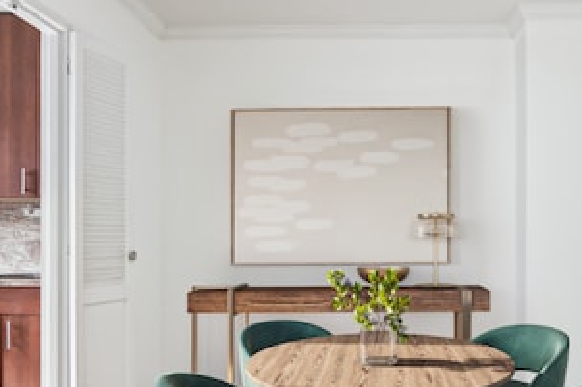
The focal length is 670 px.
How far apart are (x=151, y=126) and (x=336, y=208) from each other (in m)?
1.31

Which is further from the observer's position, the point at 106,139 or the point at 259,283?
the point at 259,283

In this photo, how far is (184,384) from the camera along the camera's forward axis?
2.29 meters

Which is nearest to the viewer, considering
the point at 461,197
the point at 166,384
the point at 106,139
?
the point at 166,384

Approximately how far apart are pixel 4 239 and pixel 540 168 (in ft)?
11.4

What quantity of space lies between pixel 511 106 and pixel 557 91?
437 millimetres

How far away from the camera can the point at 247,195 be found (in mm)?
4538

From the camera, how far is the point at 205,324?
458 centimetres

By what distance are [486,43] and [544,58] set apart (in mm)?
529

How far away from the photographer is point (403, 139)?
440cm

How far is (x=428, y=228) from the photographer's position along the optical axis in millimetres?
4259

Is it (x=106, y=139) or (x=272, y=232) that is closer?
(x=106, y=139)

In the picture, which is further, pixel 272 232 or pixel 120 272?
pixel 272 232

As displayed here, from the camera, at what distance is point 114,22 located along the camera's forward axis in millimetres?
3934

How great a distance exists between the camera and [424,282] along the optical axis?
4.37 meters

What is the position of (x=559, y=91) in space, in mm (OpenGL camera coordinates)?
(1663, 631, -4016)

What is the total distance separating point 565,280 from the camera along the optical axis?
154 inches

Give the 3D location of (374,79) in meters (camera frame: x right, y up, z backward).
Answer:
(0.58, 0.76, -4.55)

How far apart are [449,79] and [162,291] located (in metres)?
2.42

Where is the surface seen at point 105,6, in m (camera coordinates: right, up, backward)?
(-0.98, 0.99, -3.81)

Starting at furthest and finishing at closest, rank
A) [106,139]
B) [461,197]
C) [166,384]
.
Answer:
[461,197], [106,139], [166,384]

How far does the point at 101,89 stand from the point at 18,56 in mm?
857

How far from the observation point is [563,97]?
4011 mm
